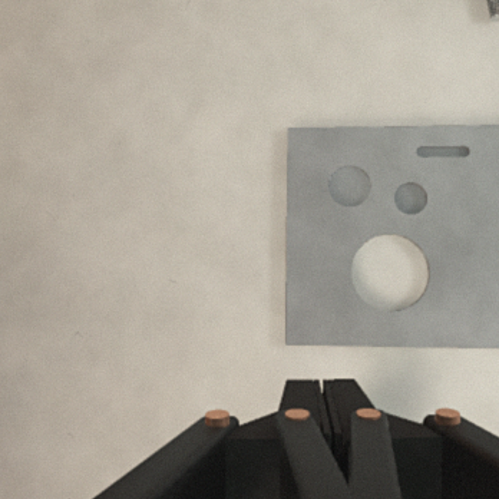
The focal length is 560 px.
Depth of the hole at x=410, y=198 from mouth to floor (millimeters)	8
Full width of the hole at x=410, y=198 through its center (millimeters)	22
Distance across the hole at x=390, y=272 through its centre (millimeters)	52
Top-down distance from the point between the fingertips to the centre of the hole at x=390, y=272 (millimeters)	63
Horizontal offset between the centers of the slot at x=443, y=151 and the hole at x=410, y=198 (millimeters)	39
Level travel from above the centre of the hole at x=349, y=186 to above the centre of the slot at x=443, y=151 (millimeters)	67
